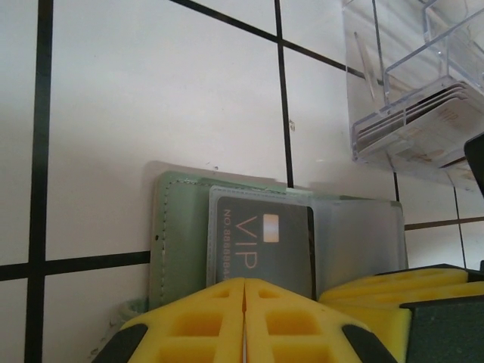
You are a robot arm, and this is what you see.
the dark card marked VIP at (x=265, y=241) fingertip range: 3 centimeters
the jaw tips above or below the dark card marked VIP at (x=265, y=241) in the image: below
